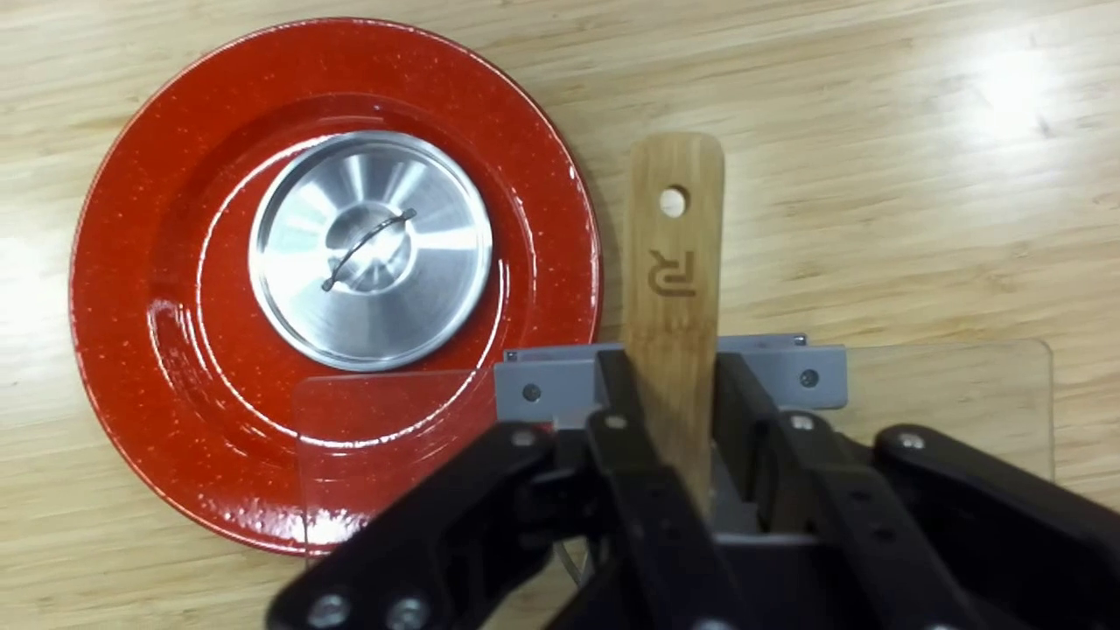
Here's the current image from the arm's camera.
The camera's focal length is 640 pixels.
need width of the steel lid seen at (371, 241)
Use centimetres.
12.0 centimetres
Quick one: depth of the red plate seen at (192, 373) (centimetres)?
31.5 centimetres
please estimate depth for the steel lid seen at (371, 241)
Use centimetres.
31.7 centimetres
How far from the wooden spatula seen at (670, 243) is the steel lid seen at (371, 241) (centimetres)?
20.0 centimetres
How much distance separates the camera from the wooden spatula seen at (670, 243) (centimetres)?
15.8 centimetres
